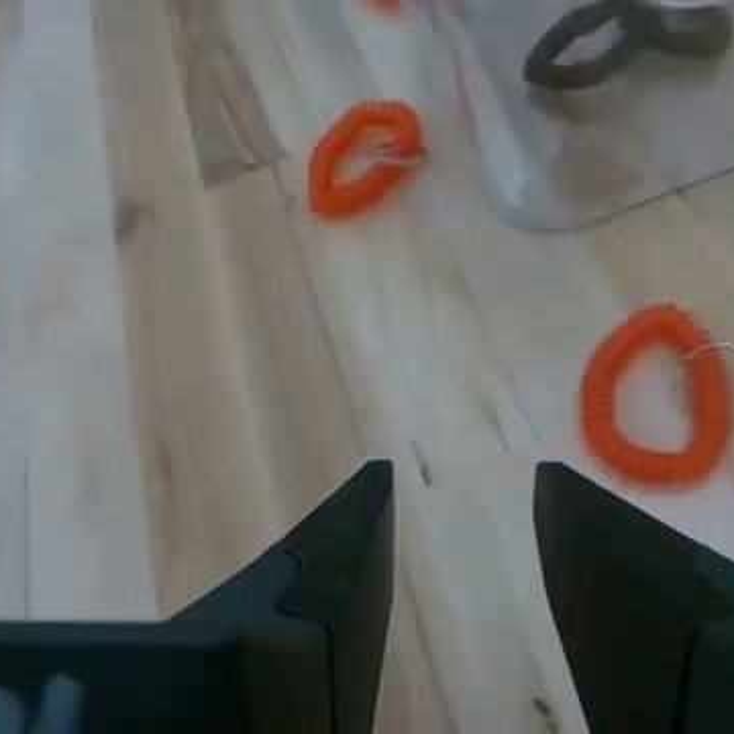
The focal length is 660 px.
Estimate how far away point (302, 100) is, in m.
0.306
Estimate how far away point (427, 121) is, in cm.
28.3
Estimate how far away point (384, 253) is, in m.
0.254
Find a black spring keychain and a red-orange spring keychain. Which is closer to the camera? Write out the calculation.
Black spring keychain: at (692, 33), depth ≈ 25.6 cm
Red-orange spring keychain: at (673, 469), depth ≈ 18.8 cm
Compare the depths: 18.8 < 25.6
Answer: red-orange spring keychain
